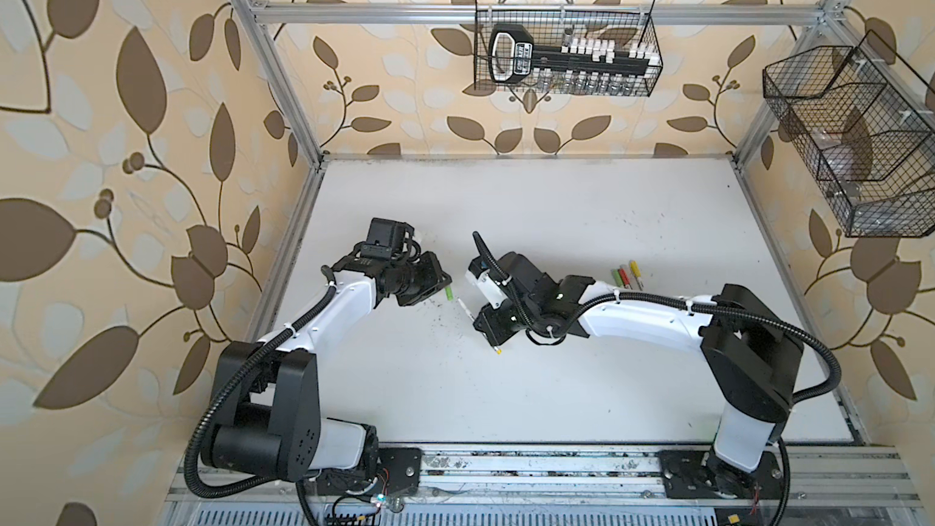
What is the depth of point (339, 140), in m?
1.253
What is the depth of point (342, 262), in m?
0.656
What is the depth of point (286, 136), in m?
1.161
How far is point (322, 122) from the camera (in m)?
1.209
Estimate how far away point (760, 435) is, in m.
0.544
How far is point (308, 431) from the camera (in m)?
0.458
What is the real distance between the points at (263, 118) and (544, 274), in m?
0.790
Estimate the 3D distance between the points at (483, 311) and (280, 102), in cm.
77.3
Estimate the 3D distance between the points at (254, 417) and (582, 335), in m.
0.404
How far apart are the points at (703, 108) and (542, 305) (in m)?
0.765
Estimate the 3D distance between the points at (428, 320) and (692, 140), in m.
0.850
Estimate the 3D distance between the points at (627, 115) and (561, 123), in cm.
17.3
